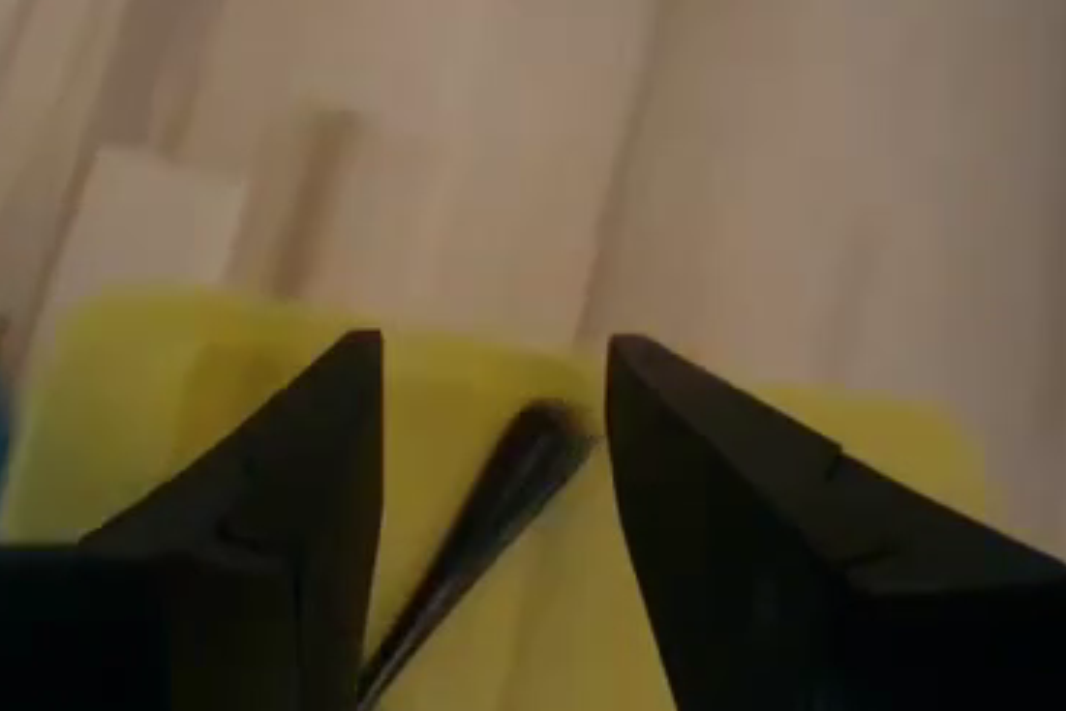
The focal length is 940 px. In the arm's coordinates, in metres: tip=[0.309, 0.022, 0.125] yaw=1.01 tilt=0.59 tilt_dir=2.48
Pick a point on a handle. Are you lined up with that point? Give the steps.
Handle: at (547, 445)
Going straight down, the gripper lands at: (438, 424)
Offset right in the image ≈ 0.028 m
Offset up in the image ≈ -0.005 m
Image right, in the arm's axes = (cos(yaw), sin(yaw)) = (cos(1.01), sin(1.01)) = (0.532, 0.847)
Image up, in the arm's axes = (-sin(yaw), cos(yaw)) = (-0.847, 0.532)
Move = offset right · image right + offset up · image up = 0.028 · (0.532, 0.847) + (-0.005) · (-0.847, 0.532) = (0.019, 0.021) m
Goal = tip + move = (0.309, 0.022) + (0.019, 0.021) = (0.328, 0.043) m
Length of the move = √(0.019² + 0.021²) = 0.028 m
Lined up (within 0.02 m)? 0.028 ≥ 0.02, so no
